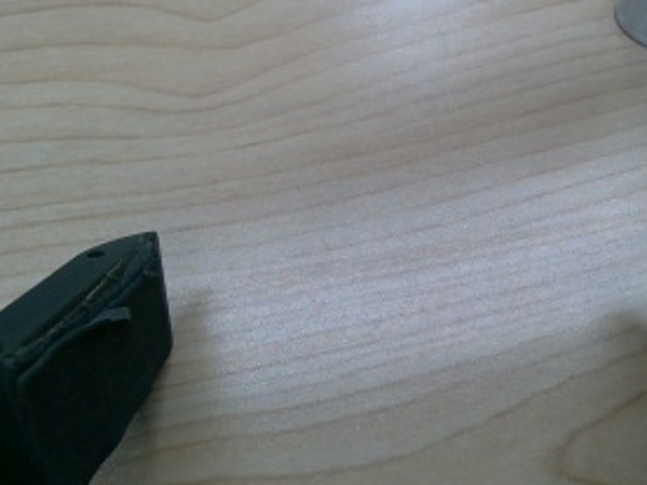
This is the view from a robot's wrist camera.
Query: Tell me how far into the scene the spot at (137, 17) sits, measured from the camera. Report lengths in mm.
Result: 137 mm
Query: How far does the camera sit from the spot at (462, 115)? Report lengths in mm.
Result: 115 mm
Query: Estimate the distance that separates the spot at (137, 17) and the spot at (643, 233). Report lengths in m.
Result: 0.133 m
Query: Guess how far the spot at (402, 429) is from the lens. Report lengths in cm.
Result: 8.9 cm
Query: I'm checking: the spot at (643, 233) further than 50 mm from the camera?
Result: yes
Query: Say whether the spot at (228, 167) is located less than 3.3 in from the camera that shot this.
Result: no
